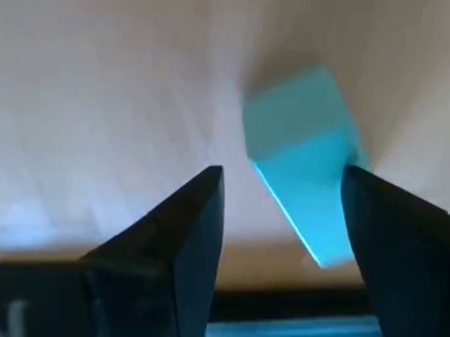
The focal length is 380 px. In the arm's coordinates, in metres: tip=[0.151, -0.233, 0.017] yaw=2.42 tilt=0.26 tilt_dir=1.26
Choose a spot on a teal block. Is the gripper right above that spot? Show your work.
Teal block: at (302, 133)
Spot straight below the gripper: (278, 186)
Gap right in the image ~ 0.007 m
Gap up in the image ~ 0.015 m
Image right, in the arm's axes = (cos(yaw), sin(yaw)) = (cos(2.42), sin(2.42)) = (-0.751, 0.661)
Image up, in the arm's axes = (-sin(yaw), cos(yaw)) = (-0.661, -0.751)
Move = gap right * image right + gap up * image up = 0.007 * (-0.751, 0.661) + 0.015 * (-0.661, -0.751) = (-0.015, -0.007) m
New position = tip + move = (0.151, -0.233) + (-0.015, -0.007) = (0.136, -0.240) m
Distance to move = sqrt((-0.015)**2 + (-0.007)**2) = 0.017 m
Lined up (within 0.02 m)? 0.017 < 0.02, so yes
